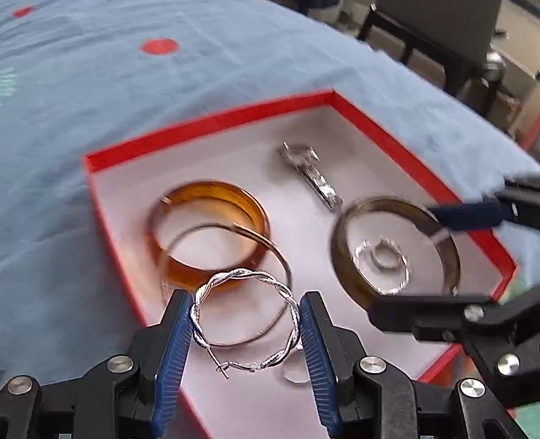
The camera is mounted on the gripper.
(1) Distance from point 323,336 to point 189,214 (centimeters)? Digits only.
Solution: 14.3
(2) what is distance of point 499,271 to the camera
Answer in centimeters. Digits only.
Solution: 19.3
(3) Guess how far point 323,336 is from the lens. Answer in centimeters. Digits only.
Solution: 9.1
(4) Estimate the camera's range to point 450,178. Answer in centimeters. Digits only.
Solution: 26.9
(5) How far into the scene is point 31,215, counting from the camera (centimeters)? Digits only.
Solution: 18.3
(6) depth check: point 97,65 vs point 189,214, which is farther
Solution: point 97,65
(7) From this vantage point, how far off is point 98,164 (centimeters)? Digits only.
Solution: 19.2
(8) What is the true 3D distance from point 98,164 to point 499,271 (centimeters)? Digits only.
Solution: 27.1
